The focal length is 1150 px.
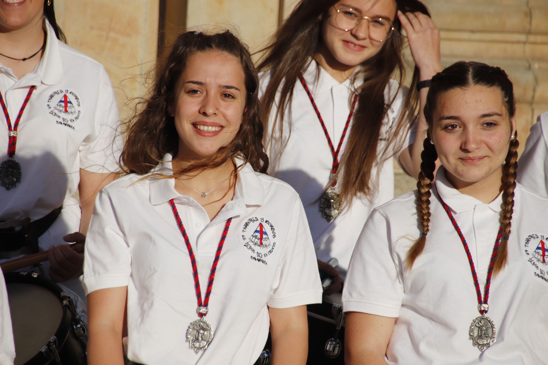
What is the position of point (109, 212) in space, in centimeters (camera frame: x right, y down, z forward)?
(-72, 13, 502)

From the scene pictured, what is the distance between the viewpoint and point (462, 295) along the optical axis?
477cm

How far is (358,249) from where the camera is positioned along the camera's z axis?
5.22 m

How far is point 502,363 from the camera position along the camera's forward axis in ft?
15.0

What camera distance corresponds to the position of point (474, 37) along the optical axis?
1116 cm

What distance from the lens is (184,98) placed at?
538cm

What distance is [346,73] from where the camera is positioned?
7.61 m

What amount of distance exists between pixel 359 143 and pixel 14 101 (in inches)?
82.1

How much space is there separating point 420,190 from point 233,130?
3.04 ft

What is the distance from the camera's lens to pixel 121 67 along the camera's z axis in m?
10.2

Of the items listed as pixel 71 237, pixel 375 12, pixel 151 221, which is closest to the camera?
pixel 151 221

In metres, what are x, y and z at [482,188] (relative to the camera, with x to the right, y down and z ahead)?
(0.96, 0.03, 5.31)

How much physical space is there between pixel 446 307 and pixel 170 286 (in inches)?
45.0

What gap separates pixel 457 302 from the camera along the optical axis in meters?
4.75

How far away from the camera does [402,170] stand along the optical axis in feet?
34.1

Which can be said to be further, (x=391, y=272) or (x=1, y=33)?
(x=1, y=33)

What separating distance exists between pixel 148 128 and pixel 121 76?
439 cm

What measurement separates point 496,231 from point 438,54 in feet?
8.72

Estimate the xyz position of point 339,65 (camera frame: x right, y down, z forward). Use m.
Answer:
(0.43, -0.77, 7.59)

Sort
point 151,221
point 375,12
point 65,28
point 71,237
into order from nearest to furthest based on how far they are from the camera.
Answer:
1. point 151,221
2. point 71,237
3. point 375,12
4. point 65,28

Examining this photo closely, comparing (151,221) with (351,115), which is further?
(351,115)

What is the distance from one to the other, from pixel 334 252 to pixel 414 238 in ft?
6.00
